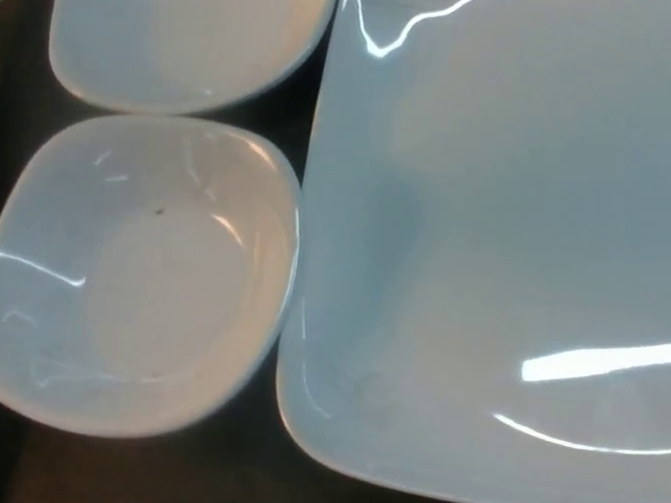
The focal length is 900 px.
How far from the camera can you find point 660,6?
36.2 cm

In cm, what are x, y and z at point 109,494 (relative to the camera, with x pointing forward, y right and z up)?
(35.2, -8.5, -9.2)

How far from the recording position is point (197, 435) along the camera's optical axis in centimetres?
35.1

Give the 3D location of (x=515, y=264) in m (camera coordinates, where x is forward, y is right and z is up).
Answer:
(0.340, 0.068, -0.005)

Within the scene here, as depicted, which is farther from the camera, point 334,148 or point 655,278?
point 334,148

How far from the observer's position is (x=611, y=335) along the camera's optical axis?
1.042ft

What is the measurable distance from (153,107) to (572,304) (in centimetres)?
18.8

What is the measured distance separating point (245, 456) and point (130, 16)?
209 millimetres

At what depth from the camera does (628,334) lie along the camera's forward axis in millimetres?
316

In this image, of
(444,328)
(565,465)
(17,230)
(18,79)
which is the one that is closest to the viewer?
(565,465)

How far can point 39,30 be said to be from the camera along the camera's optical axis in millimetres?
430

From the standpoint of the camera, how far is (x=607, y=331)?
0.32 m

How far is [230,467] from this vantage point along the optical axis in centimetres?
34.2

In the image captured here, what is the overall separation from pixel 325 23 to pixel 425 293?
121mm

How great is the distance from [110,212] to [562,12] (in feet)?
0.67

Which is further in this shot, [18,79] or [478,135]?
[18,79]

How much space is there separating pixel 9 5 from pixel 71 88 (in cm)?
6.7

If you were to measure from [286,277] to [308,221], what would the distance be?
0.093 ft

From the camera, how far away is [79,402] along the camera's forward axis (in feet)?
1.15

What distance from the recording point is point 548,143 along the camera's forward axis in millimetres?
356

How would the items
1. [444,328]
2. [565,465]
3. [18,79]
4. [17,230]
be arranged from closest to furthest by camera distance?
[565,465] → [444,328] → [17,230] → [18,79]

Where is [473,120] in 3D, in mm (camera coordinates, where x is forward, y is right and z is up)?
(368, 56, 54)
